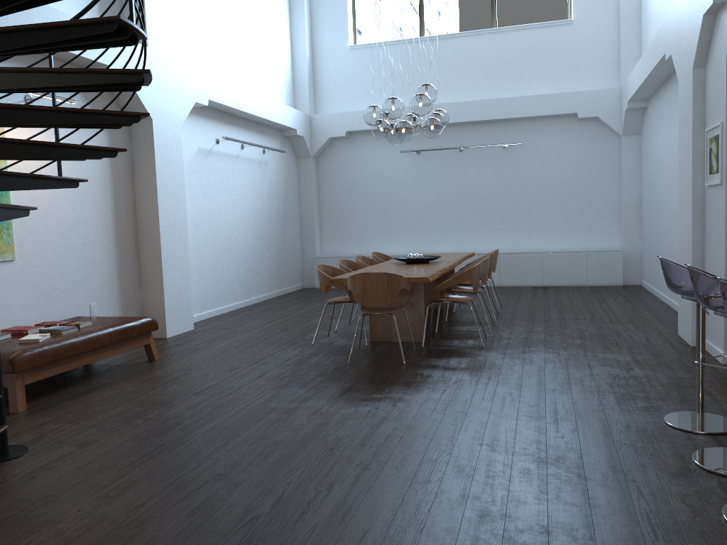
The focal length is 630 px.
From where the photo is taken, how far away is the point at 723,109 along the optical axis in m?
5.11

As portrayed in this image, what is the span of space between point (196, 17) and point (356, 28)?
443 centimetres

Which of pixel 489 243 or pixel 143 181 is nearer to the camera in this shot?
pixel 143 181

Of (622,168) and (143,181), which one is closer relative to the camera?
(143,181)

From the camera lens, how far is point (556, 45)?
11092mm

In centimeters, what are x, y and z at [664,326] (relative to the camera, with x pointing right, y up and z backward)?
(331, -60, -691)

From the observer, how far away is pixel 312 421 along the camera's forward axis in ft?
13.5

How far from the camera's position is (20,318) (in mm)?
5728

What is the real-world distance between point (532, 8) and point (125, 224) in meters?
8.37

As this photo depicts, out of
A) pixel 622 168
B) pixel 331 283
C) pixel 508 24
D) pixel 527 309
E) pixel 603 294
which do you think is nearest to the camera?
pixel 331 283

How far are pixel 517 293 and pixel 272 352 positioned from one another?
206 inches

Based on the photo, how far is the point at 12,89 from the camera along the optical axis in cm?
362

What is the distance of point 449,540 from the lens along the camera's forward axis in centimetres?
254

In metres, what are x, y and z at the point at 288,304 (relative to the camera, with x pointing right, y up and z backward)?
(-1.19, -0.51, -10.02)

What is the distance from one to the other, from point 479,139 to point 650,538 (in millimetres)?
9808

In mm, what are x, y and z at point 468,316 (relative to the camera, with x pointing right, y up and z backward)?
(1361, -567, -8180)

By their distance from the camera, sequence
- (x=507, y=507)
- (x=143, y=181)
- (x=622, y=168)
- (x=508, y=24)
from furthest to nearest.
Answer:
(x=508, y=24) > (x=622, y=168) > (x=143, y=181) > (x=507, y=507)

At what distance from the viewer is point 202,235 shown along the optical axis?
28.9ft

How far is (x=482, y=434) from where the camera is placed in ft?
12.3

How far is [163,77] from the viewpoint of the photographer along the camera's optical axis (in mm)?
7442

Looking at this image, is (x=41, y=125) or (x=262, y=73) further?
(x=262, y=73)

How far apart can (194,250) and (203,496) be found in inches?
233

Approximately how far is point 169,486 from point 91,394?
218cm
